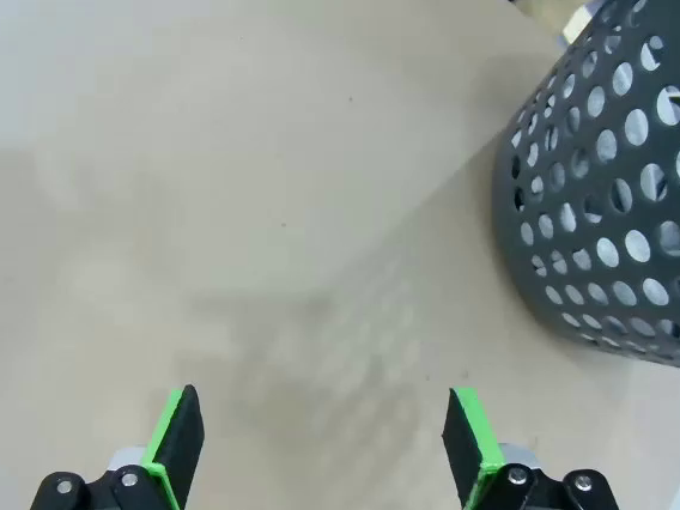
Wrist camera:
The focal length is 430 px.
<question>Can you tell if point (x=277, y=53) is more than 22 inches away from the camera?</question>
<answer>No</answer>
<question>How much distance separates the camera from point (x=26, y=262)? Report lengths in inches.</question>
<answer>Around 8.5 inches.</answer>
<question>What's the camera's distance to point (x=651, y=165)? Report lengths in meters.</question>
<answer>Point (x=651, y=165) sits about 0.128 meters away.</answer>
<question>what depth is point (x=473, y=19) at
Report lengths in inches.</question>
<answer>Roughly 12.3 inches from the viewpoint.</answer>
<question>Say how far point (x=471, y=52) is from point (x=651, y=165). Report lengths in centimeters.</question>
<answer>About 21.8 centimeters apart.</answer>
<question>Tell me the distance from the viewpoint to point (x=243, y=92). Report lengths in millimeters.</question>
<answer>261 millimeters from the camera.</answer>
